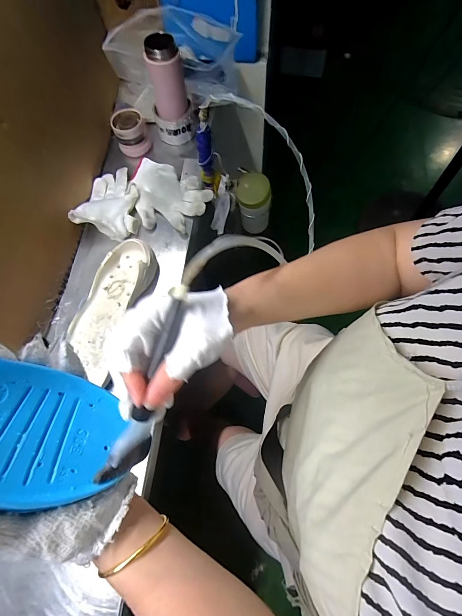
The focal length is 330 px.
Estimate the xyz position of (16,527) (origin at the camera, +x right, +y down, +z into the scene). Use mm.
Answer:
(-139, 143, 212)

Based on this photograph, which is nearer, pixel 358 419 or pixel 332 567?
pixel 332 567

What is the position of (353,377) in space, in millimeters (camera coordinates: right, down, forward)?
(97, 55, 258)

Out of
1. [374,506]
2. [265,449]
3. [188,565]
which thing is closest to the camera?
[374,506]

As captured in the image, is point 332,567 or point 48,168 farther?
point 48,168

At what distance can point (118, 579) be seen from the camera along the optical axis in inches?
9.55

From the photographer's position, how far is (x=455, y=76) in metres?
0.838

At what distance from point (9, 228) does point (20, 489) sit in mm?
406

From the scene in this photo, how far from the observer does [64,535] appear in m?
0.225

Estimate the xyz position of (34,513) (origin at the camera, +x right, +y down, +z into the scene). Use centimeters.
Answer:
(-13.5, 14.1, 22.3)

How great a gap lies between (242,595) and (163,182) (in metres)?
0.633

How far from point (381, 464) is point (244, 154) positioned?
120.1 cm

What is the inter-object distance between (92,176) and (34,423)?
55.3 cm

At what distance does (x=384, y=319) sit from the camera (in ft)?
0.838

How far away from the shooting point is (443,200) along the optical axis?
3.991 feet

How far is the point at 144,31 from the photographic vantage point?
651mm

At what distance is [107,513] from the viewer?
0.246 meters

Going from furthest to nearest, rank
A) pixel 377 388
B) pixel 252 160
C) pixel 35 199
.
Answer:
pixel 252 160, pixel 35 199, pixel 377 388

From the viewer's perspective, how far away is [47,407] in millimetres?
256

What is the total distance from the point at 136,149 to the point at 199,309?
22.83 inches

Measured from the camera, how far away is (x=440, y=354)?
21.1 cm

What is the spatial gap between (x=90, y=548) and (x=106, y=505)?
2.9 centimetres
